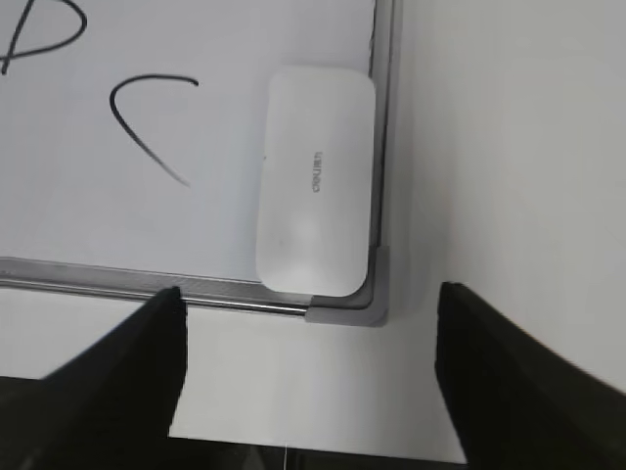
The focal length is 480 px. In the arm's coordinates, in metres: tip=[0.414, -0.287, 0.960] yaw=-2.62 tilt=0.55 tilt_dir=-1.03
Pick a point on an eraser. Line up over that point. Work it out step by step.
Eraser: at (316, 180)
Spot straight below the gripper: (309, 296)
Gap right in the picture ≈ 0.006 m
Gap up in the picture ≈ 0.066 m
Picture right, in the arm's axes = (cos(yaw), sin(yaw)) = (cos(-2.62), sin(-2.62)) = (-0.867, -0.498)
Picture up, in the arm's axes = (-sin(yaw), cos(yaw)) = (0.498, -0.867)
Move = gap right × picture right + gap up × picture up = 0.006 × (-0.867, -0.498) + 0.066 × (0.498, -0.867) = (0.028, -0.060) m
Goal = tip + move = (0.414, -0.287) + (0.028, -0.060) = (0.442, -0.347) m
Distance to move = √(0.028² + (-0.060)²) = 0.066 m
Lined up before the move (within 0.02 m)? 0.066 ≥ 0.02, so no
